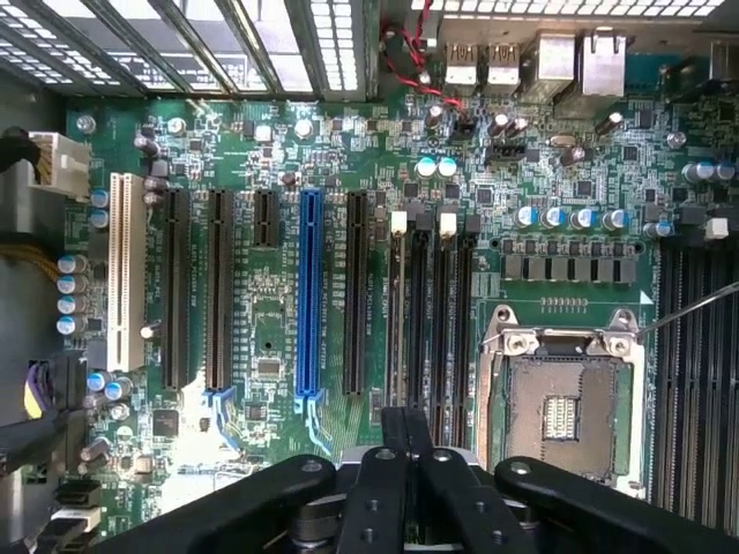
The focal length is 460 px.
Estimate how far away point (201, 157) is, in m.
0.208
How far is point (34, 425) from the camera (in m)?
0.155
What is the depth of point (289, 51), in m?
0.167
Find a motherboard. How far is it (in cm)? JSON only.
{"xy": [301, 268], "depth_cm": 20.4}
